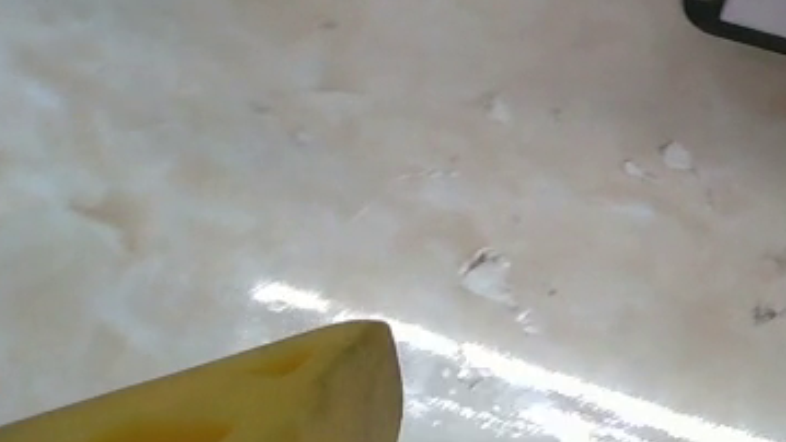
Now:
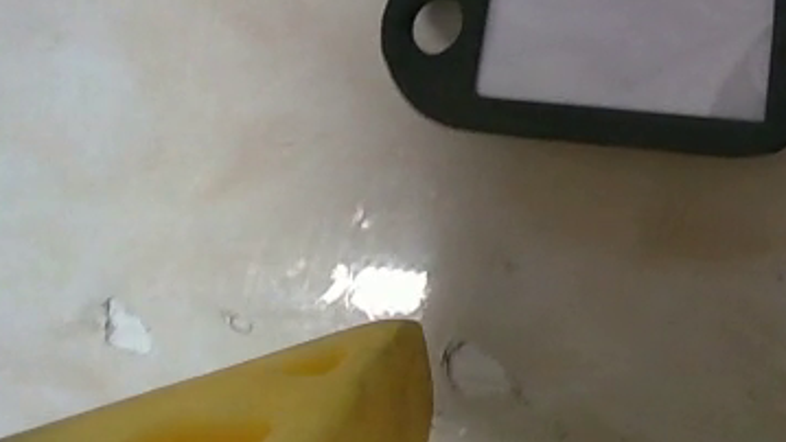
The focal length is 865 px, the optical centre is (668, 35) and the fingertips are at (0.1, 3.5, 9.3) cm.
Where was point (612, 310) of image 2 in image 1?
[749, 135]
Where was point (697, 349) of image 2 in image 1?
[784, 160]
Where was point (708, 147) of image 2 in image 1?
out of view
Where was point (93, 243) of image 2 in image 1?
[496, 63]
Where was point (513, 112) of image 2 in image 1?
[735, 30]
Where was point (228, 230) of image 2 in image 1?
[568, 69]
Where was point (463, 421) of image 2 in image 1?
[662, 179]
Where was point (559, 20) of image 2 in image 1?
out of view
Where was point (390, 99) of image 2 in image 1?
[673, 18]
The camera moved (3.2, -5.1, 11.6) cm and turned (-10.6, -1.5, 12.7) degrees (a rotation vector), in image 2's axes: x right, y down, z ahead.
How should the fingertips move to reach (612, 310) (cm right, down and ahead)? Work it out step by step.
Same point in image 1: (749, 135)
Lens distortion: small
With the camera's turn undone = (749, 135) rotated by (10.6, 1.5, -12.7) degrees = (774, -47)
Disparity in y = -47 - 310 = -357 px
Pixels from centre = -47 - 35 = -82 px
Depth = (focal length * move down - pixels from centre * move ahead) / disparity = (865 * (-5.1) - (-82) * 11.6) / (-357) = (-4411.5 - (-951.2)) / (-357) = -3460.3 / (-357) = 9.7 cm
Right of the camera = (x - centre x) * depth / focal length = (612 - 668) * 9.7 / 865 = -0.6 cm
Down from the camera = (y - centre y) * depth / focal length = (310 - 35) * 9.7 / 865 = 3.1 cm
From the fingertips = (right, down, depth) - fingertips = (-0.6, 3.1, 9.7) - (0.1, 3.5, 9.3) = (-0.7, -0.4, 0.4) cm
Would closing now pinch that exact spot? maybe
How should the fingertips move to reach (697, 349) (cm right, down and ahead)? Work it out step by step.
Same point in image 1: (784, 160)
Lens distortion: small
With the camera's turn undone = (784, 160) rotated by (10.6, 1.5, -12.7) degrees = (813, -30)
Disparity in y = -30 - 349 = -379 px
Pixels from centre = -30 - 35 = -65 px
Depth = (focal length * move down - pixels from centre * move ahead) / disparity = (865 * (-5.1) - (-65) * 11.6) / (-379) = (-4411.5 - (-754)) / (-379) = -3657.5 / (-379) = 9.7 cm
Right of the camera = (x - centre x) * depth / focal length = (697 - 668) * 9.7 / 865 = 0.3 cm
Down from the camera = (y - centre y) * depth / focal length = (349 - 35) * 9.7 / 865 = 3.5 cm
From the fingertips = (right, down, depth) - fingertips = (0.3, 3.5, 9.7) - (0.1, 3.5, 9.3) = (0.2, 0.0, 0.4) cm
Would closing now pinch that exact spot? yes
